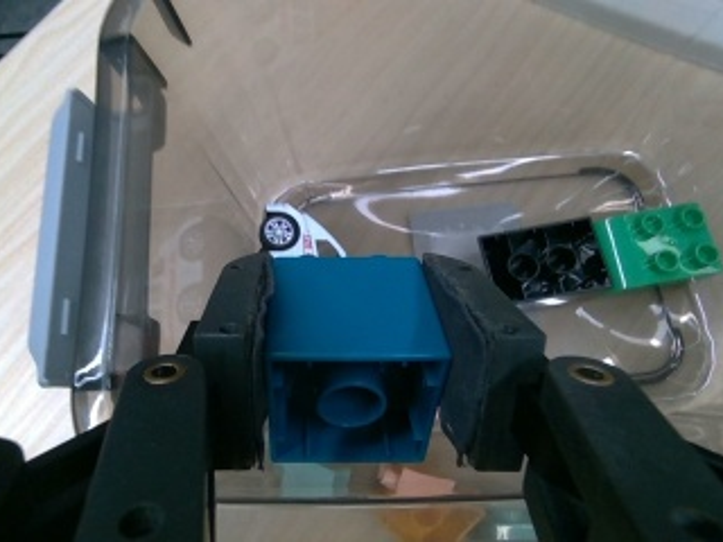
Input: need width of the green block at pixel (660, 245)
(in cm)
Output: 4.5 centimeters.
Input: From this vantage point, how far off is the green block at pixel (660, 245)? (in cm)
Output: 20.6 centimeters.
